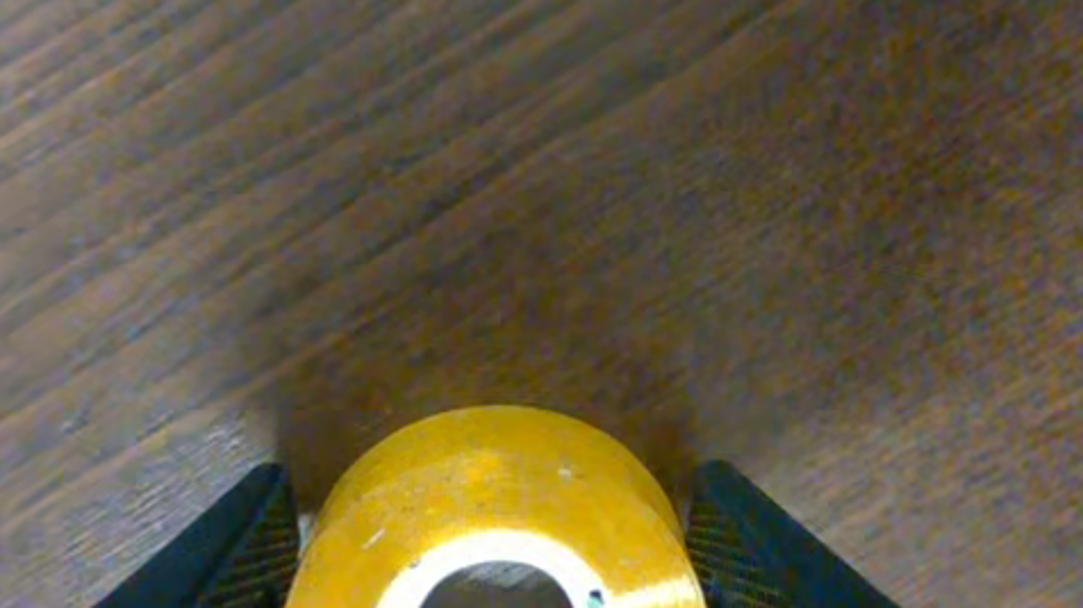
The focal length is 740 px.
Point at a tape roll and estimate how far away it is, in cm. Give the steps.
Position in the image: (497, 483)
Edge pixels: (315, 526), (679, 526)
Size in pixels = 679 − 315 = 364 px
True size ≈ 4.2 cm
Depth = focal length × true size / size in pixels = 740 × 4.2 / 364 = 8.5 cm
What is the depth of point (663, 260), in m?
0.10
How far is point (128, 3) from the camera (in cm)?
9.4
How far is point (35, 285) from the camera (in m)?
0.10
